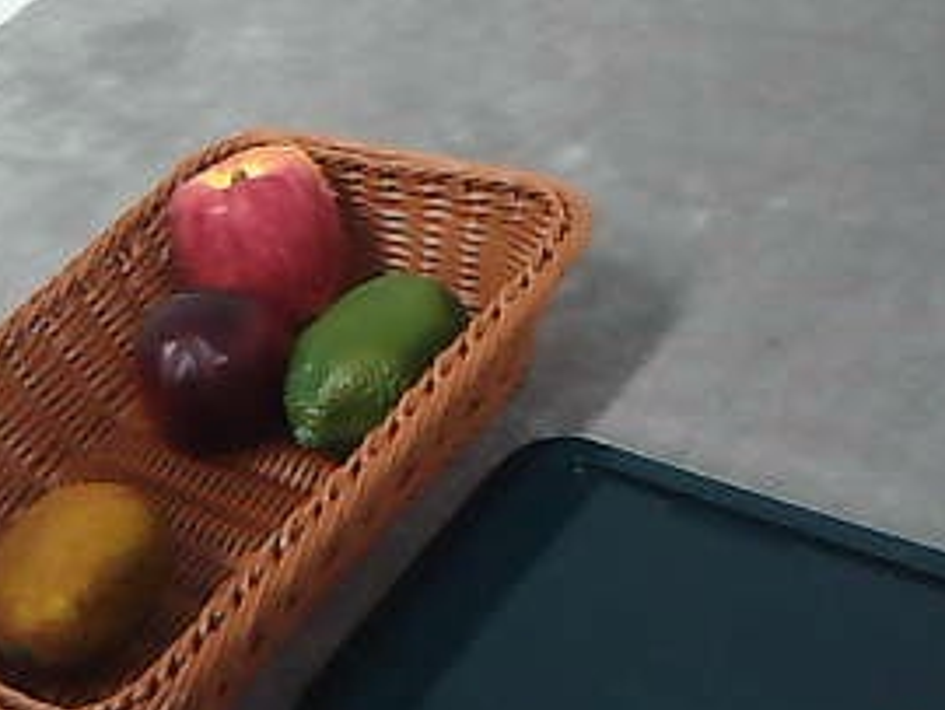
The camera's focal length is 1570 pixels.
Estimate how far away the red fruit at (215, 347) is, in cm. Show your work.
Real size ≈ 5.9 cm
Edge pixels: (215, 292), (215, 449)
Size in pixels = 449 - 292 = 157 px
Distance = focal length * real size / size in pixels = 1570 * 5.9 / 157 = 59.0 cm
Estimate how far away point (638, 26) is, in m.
0.78
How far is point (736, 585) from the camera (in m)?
0.51
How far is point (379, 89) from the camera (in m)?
0.80
